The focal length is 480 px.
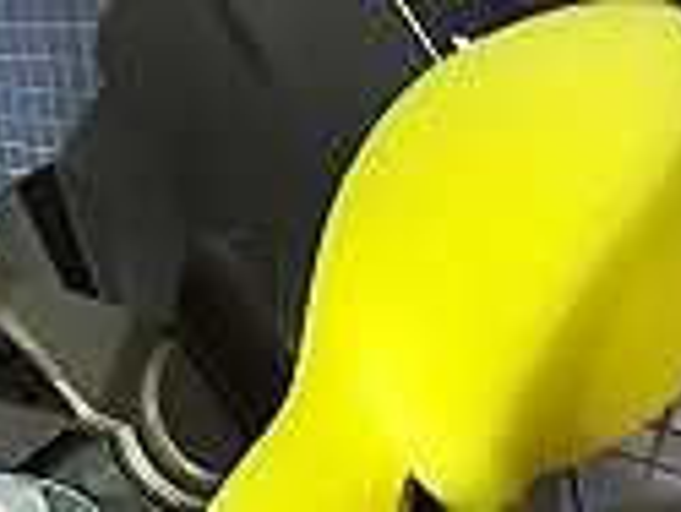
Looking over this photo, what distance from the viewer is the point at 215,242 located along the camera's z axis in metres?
0.35

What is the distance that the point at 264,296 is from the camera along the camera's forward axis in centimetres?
33.8

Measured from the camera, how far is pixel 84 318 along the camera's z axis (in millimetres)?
295

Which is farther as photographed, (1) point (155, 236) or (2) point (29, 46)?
(2) point (29, 46)

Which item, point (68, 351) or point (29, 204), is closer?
point (68, 351)

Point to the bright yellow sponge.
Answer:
(536, 275)

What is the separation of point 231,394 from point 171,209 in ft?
0.65

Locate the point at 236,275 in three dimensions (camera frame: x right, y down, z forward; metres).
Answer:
(-0.073, 0.014, 0.344)

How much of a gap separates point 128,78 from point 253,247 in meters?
0.17

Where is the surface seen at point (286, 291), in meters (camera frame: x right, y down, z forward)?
(-0.037, 0.024, 0.328)

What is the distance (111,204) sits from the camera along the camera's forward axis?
19.47 inches

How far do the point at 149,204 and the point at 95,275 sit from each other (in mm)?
123

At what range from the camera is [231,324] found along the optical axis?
332 mm

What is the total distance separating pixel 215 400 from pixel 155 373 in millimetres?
42

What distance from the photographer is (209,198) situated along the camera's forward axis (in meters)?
0.36

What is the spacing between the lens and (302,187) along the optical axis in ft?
1.01

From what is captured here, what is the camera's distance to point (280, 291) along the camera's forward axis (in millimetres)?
330

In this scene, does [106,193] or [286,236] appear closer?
[286,236]
